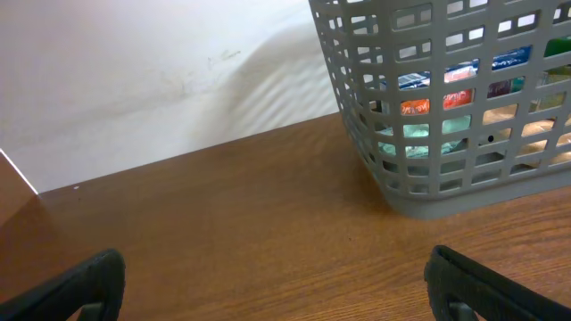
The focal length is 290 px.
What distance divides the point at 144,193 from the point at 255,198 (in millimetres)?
238

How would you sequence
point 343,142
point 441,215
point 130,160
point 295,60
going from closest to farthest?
point 441,215 < point 343,142 < point 295,60 < point 130,160

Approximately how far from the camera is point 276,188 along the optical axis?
43.7 cm

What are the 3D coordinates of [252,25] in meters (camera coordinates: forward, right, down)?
(0.533, -0.062, -0.251)

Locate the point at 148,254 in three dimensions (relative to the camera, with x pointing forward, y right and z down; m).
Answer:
(0.381, -0.183, 0.123)

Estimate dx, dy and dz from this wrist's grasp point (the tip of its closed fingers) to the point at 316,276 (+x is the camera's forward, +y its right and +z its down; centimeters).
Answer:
(19.5, 3.1, 8.2)

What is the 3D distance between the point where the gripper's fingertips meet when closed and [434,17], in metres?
0.184

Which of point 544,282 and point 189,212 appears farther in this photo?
point 189,212

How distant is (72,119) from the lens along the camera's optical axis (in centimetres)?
58.5

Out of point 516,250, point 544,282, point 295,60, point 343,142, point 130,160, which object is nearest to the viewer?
point 544,282

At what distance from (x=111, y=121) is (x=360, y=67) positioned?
551 mm

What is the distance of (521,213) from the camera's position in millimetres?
291

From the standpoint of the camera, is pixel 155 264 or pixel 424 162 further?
pixel 155 264

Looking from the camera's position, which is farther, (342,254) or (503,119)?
(342,254)

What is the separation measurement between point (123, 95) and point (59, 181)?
10.56 inches

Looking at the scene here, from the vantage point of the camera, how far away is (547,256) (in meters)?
0.249

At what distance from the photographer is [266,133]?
0.627 m

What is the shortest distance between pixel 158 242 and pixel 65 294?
364 millimetres

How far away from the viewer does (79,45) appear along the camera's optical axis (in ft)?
1.719

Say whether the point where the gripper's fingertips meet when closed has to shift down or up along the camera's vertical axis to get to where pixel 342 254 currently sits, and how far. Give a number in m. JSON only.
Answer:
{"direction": "down", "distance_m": 0.064}

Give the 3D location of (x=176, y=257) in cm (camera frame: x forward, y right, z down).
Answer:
(36.3, -13.9, 12.1)

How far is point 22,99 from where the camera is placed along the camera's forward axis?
22.00 inches

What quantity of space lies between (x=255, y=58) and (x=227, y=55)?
0.179 ft

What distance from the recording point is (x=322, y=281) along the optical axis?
0.283m

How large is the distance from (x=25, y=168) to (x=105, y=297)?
2.473ft

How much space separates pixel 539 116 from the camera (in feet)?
0.778

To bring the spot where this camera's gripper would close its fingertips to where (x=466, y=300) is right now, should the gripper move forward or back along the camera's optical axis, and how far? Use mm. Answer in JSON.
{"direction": "back", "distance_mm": 26}
